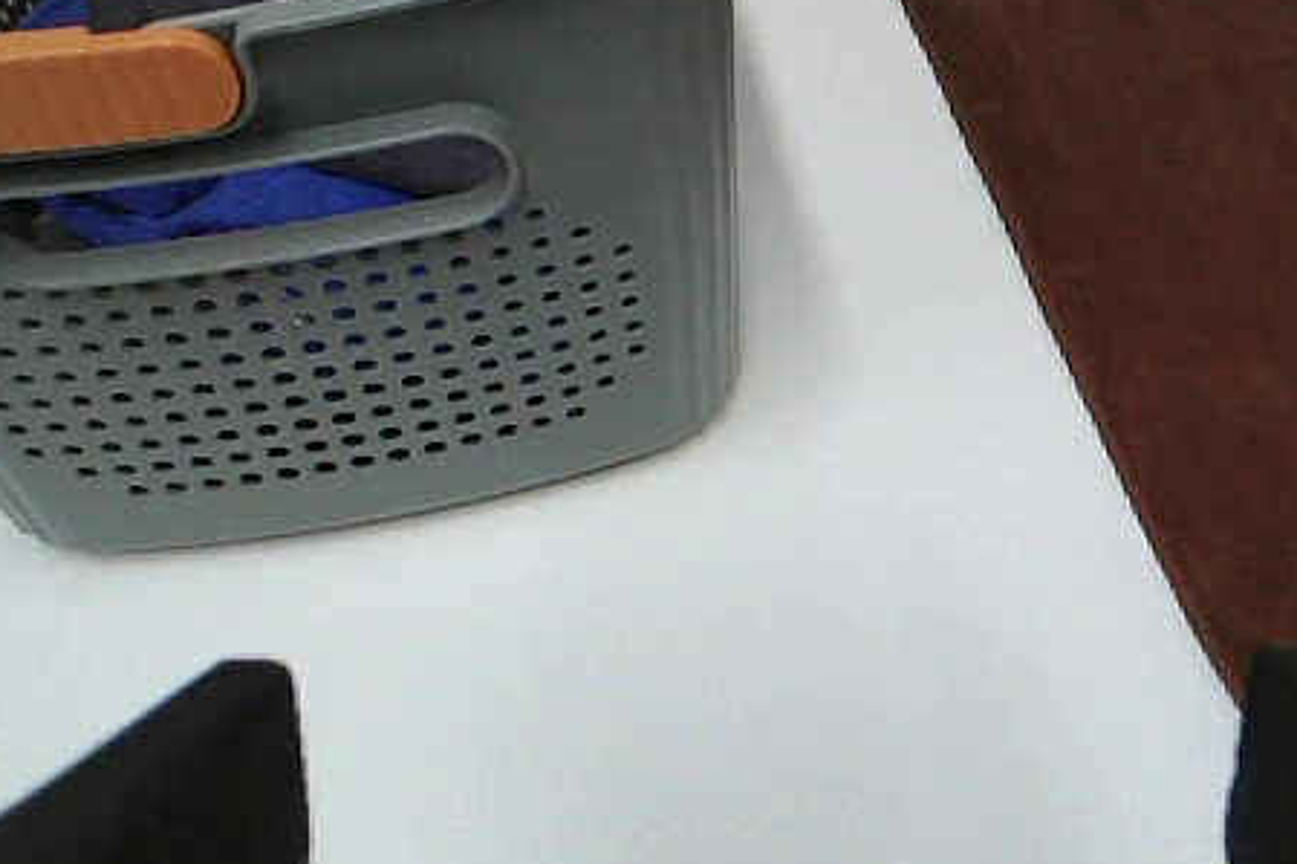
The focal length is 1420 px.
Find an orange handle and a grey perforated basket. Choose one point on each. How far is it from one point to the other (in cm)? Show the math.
Orange handle: at (15, 91), depth ≈ 28.4 cm
Grey perforated basket: at (524, 330), depth ≈ 38.6 cm
Difference in the image plane ≈ 9.3 cm
Depth difference = 38.6 - 28.4 = 10.2 cm
Total distance = √(difference in the image plane² + depth difference²) = √(9.3² + 10.2²) = 13.8 cm
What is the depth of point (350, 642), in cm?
41.4
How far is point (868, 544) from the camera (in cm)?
43.1
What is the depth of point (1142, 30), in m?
0.593
